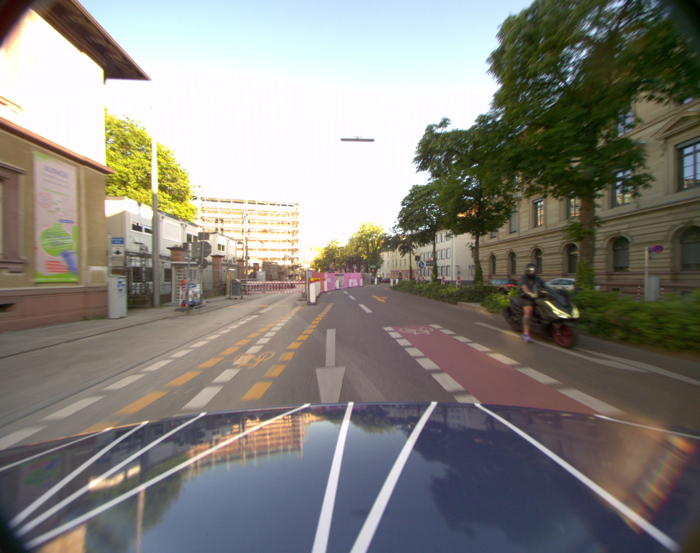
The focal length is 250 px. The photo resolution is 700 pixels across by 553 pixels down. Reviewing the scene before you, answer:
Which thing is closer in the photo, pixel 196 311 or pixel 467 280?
pixel 196 311

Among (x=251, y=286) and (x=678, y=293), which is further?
(x=251, y=286)

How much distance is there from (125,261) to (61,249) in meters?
3.02

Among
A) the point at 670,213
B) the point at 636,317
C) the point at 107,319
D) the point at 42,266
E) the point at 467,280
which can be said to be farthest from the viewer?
the point at 467,280

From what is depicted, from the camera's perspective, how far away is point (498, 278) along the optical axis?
29854mm

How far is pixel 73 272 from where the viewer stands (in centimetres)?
858

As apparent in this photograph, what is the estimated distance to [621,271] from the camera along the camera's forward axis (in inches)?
684

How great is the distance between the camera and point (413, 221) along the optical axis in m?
18.5

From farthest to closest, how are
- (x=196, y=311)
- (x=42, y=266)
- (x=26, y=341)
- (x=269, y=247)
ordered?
(x=269, y=247) > (x=196, y=311) > (x=42, y=266) > (x=26, y=341)

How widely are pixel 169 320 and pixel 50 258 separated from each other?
3.89 meters

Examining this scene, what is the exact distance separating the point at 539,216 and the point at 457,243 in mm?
20907

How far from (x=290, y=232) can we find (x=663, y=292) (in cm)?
5453

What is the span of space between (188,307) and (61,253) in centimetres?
482

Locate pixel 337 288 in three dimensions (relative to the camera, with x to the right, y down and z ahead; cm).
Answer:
(-166, 106, 2933)

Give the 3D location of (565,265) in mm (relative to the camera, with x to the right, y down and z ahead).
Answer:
(18594, -1163, 21341)

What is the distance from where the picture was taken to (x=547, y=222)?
75.3 feet

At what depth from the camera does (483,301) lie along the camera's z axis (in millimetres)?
11931

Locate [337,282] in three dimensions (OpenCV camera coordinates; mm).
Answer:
(-1670, 412, 29269)

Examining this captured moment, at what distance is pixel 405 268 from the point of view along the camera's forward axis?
67149 mm

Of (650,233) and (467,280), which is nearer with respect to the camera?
(650,233)

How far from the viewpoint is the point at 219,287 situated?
1999 cm

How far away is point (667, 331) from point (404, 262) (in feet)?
210

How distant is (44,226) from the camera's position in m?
7.74
